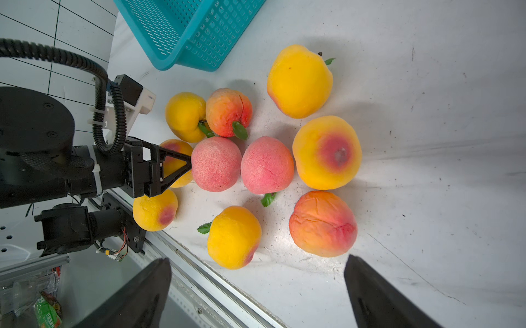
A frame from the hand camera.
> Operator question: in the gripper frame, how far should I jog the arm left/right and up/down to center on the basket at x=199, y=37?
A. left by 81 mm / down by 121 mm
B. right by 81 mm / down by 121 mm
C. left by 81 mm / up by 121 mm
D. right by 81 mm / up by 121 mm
C. left by 81 mm / up by 121 mm
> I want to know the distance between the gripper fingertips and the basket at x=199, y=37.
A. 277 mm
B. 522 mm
A. 277 mm
